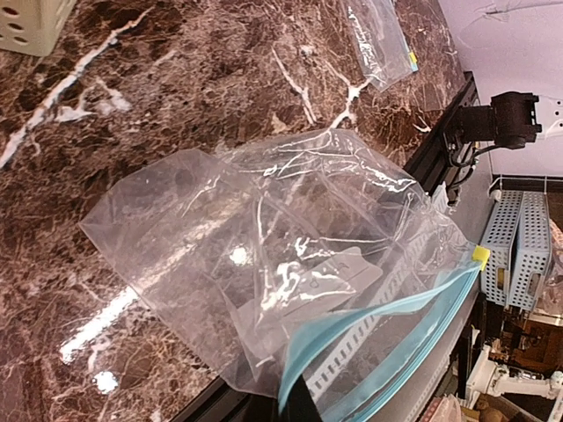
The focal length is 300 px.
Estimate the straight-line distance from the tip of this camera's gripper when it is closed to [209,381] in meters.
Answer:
0.14

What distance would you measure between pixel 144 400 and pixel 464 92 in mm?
675

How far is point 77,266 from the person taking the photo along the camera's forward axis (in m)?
0.14

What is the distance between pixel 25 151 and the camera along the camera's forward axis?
12.1cm

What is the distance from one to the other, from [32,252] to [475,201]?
699 mm

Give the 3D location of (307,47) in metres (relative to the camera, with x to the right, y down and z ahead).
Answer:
(0.029, -0.142, 0.233)

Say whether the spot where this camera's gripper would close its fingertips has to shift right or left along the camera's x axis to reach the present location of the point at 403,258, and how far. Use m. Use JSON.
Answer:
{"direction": "right", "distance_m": 0.106}

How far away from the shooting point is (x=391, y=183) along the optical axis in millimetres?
266

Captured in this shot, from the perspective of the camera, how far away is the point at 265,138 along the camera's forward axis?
0.704ft

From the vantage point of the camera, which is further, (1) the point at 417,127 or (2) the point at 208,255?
(1) the point at 417,127

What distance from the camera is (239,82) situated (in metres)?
0.20

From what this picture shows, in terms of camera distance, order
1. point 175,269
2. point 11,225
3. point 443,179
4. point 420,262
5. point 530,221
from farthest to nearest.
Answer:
1. point 530,221
2. point 443,179
3. point 420,262
4. point 175,269
5. point 11,225

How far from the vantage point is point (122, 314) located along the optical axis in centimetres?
16.1

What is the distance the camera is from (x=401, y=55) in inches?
12.67

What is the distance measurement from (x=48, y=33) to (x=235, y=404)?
0.28 m

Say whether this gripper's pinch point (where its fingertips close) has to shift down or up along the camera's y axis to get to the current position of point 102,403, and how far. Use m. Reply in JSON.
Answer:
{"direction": "down", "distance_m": 0.074}

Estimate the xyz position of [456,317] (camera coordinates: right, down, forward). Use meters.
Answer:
(0.394, 0.227, 0.540)

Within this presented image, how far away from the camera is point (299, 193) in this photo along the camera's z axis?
0.23 meters

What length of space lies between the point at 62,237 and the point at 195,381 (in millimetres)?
136

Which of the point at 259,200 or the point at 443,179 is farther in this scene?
the point at 443,179

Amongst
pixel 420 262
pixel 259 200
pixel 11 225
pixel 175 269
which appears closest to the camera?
pixel 11 225

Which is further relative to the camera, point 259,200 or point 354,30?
point 354,30

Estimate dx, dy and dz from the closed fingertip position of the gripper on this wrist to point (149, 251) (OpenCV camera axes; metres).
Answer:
(-0.077, -0.030, 0.078)

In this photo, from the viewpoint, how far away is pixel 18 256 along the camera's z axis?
122 millimetres

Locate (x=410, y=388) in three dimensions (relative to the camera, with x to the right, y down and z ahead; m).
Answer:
(0.241, 0.310, 0.432)

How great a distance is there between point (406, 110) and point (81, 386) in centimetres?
42.2

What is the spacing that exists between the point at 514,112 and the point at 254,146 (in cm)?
40.5
